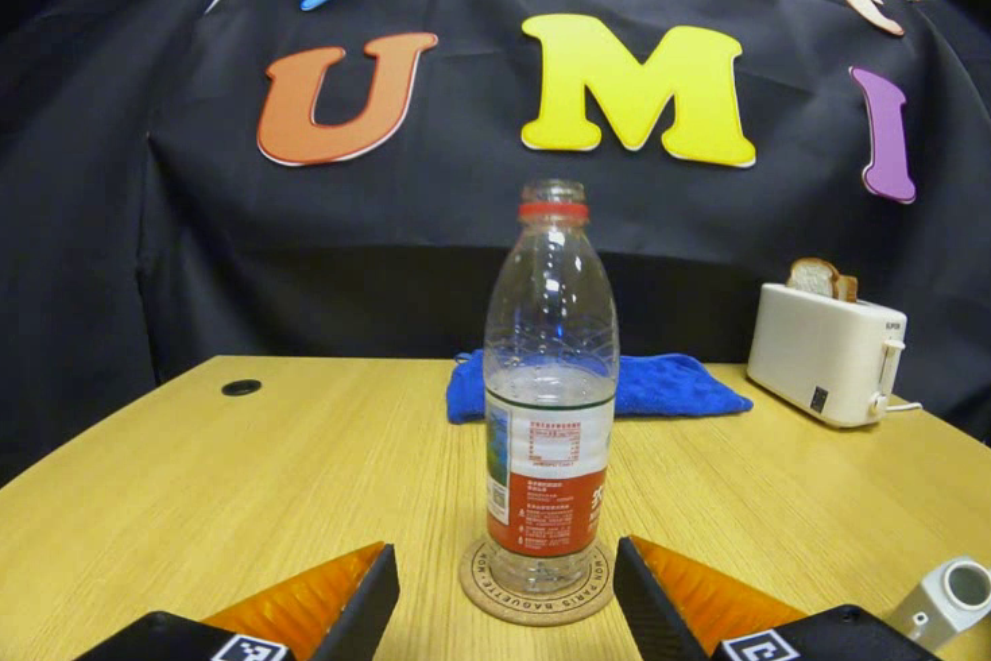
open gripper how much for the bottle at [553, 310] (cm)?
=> 4.9cm
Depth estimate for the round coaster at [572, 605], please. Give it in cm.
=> 18.1cm
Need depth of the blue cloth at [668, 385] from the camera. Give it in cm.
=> 43.9cm
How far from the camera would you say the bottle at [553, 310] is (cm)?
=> 14.9cm
